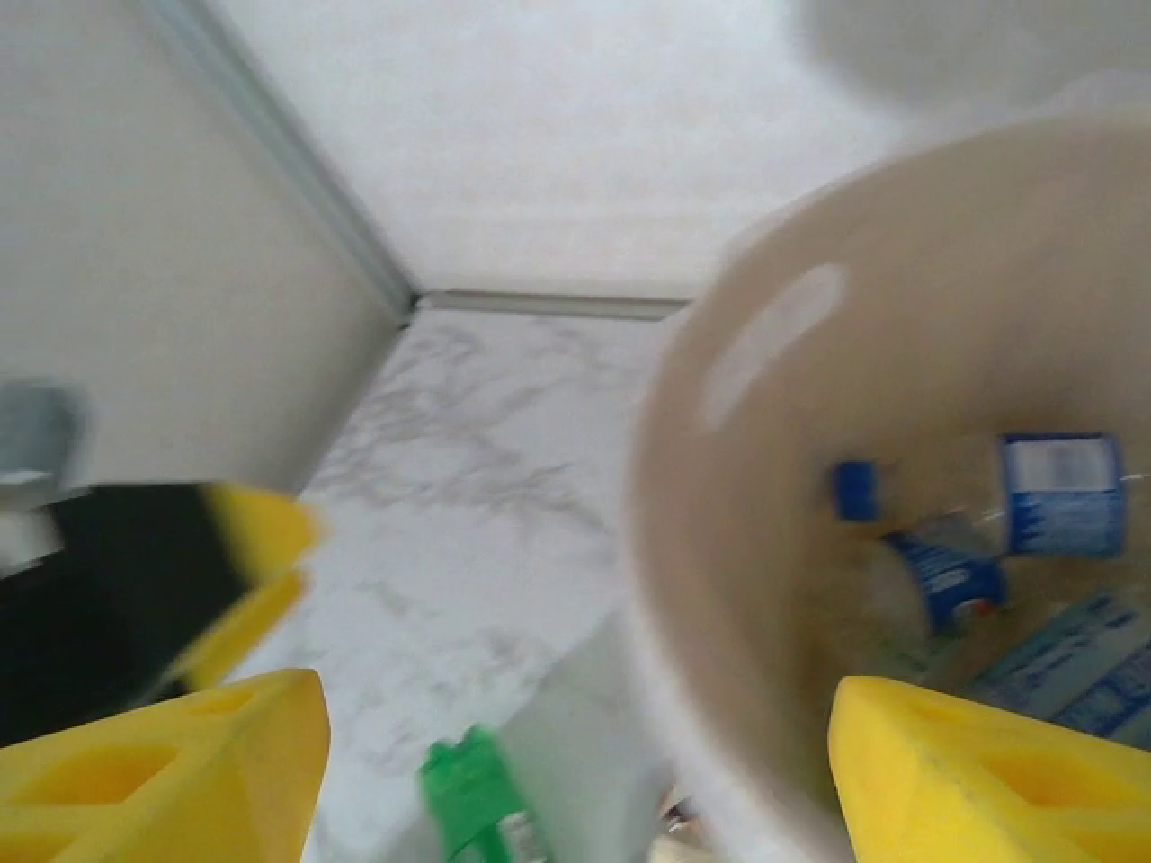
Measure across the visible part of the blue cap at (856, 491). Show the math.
Actual size ≈ 2.9 cm
Opposite edges: (856, 461), (856, 520)
Size in the image = 520 − 461 = 59 px
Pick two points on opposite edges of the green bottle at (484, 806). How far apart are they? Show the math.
Actual size ≈ 5.5 cm
Opposite edges: (439, 828), (517, 791)
Size in the image = √((517 − 439)² + (828 − 791)²) = 86 px
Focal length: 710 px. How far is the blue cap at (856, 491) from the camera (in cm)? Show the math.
Distance from the camera = focal length × actual size ÷ size in the image = 710 × 2.9 ÷ 59 = 34.9 cm
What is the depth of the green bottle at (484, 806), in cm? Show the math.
Distance from the camera = focal length × actual size ÷ size in the image = 710 × 5.5 ÷ 86 = 45.4 cm
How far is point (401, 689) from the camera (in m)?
0.56
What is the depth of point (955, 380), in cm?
33.0
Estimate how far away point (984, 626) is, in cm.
35.8
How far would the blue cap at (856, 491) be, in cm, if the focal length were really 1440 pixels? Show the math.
Distance from the camera = focal length × actual size ÷ size in the image = 1440 × 2.9 ÷ 59 = 70.8 cm
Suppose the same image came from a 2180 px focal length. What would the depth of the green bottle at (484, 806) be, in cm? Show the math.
Distance from the camera = focal length × actual size ÷ size in the image = 2180 × 5.5 ÷ 86 = 139.4 cm
